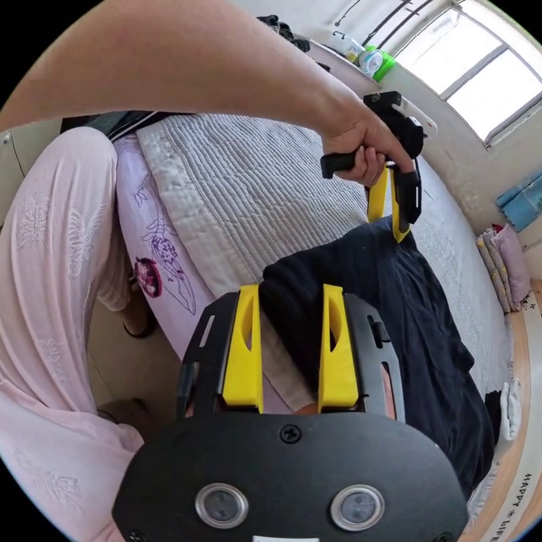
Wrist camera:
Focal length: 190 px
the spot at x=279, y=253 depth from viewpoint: 10.0 in
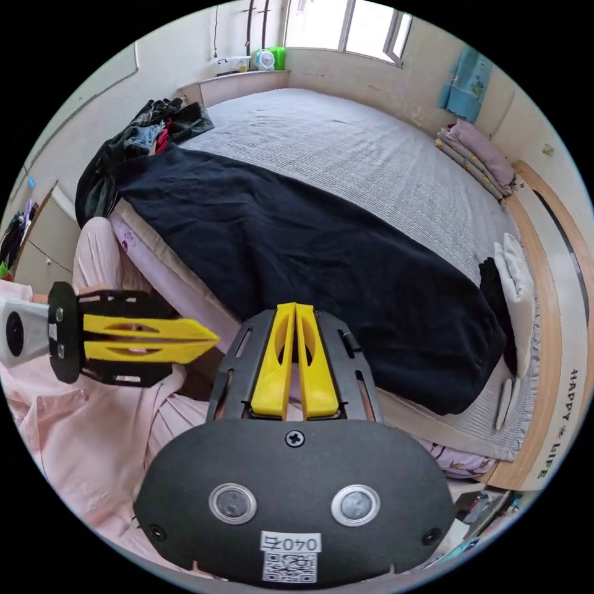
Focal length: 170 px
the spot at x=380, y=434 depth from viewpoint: 1.7 in
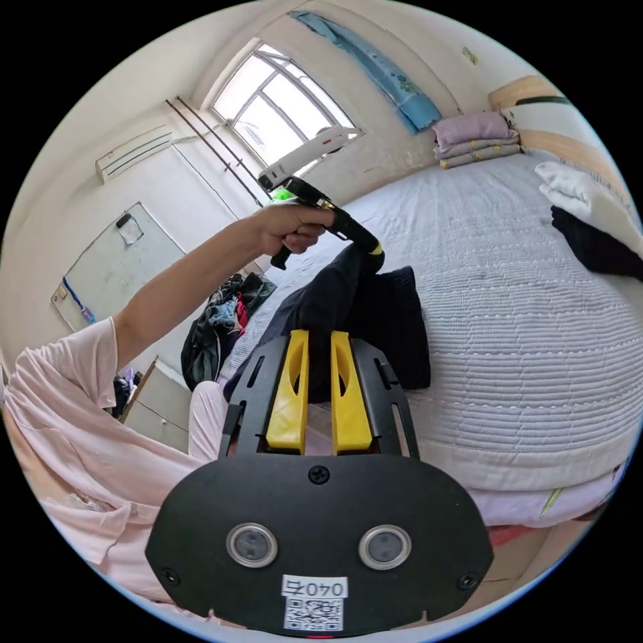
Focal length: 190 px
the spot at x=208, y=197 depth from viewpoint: 68.0 in
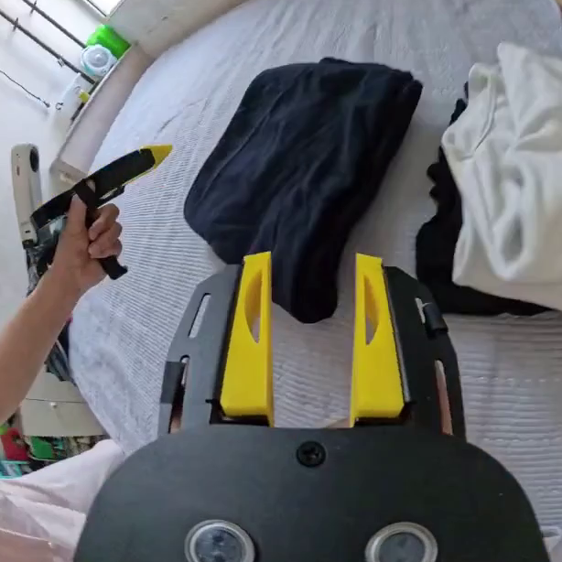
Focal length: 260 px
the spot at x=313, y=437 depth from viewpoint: 2.0 in
